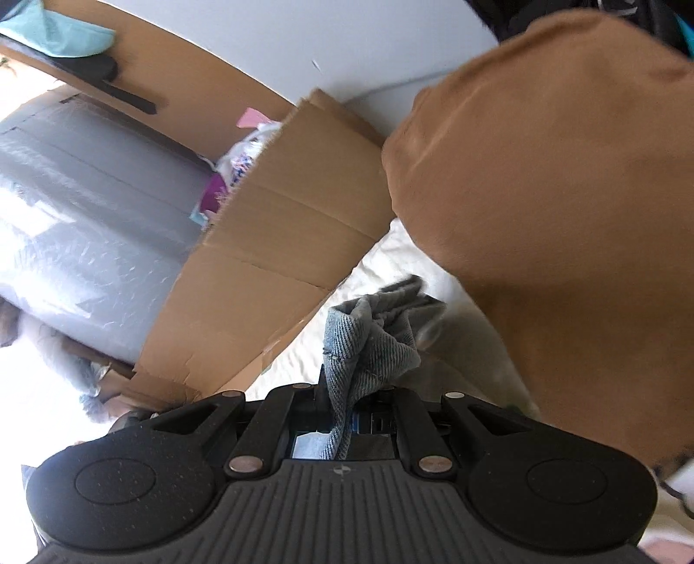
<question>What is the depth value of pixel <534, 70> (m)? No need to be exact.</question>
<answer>0.17 m.</answer>
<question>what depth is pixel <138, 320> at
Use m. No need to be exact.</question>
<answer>0.60 m.</answer>
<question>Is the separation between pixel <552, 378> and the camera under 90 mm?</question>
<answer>No.</answer>
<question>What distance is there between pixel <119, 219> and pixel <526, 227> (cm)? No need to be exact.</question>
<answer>61 cm.</answer>
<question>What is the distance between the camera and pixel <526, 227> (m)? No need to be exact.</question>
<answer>0.15 m.</answer>
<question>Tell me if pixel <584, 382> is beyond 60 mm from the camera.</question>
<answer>Yes.</answer>
